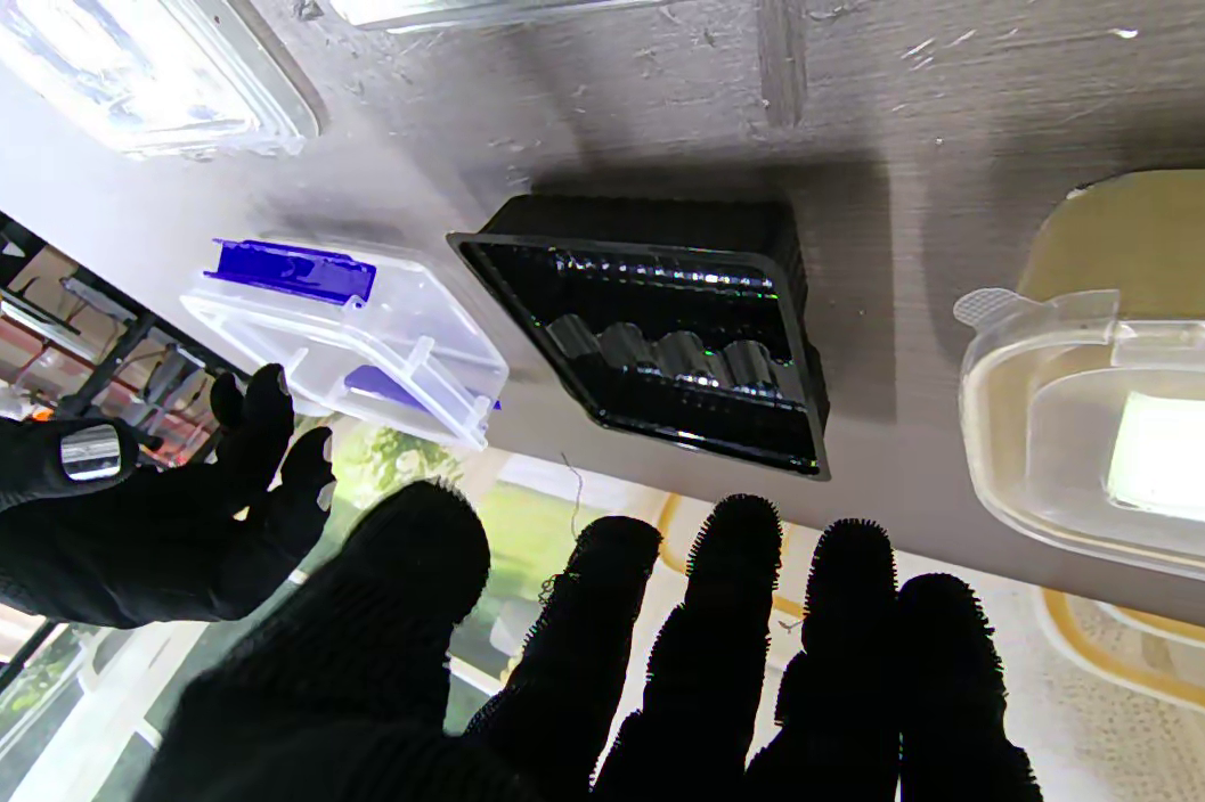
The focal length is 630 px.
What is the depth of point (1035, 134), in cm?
15.9
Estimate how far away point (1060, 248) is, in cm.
16.1
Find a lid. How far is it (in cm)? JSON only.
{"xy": [344, 314], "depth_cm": 34.5}
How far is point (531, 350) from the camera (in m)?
0.427
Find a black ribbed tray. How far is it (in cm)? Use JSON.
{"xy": [653, 288], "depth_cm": 25.2}
